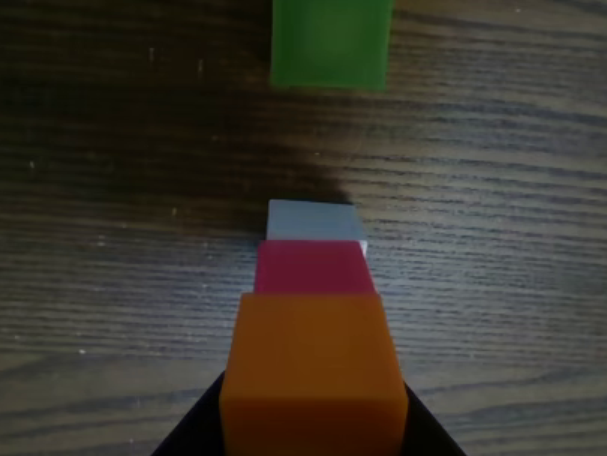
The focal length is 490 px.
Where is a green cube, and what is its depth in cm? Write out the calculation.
Pixel: (331, 20)
Opposite edges: (273, 21), (390, 26)
Size in the image = √((390 - 273)² + (26 - 21)²) = 117 px
Physical size ≈ 2.5 cm
Depth = focal length · physical size / size in the image = 490 · 2.5 / 117 = 10.5 cm
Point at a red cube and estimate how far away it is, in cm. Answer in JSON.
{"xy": [312, 269], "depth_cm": 10.4}
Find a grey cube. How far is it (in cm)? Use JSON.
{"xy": [316, 219], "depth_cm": 13.4}
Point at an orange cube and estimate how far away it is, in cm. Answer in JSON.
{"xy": [312, 386], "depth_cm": 7.4}
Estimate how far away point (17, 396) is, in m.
0.168
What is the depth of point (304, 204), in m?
0.143
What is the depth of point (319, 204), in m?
0.144
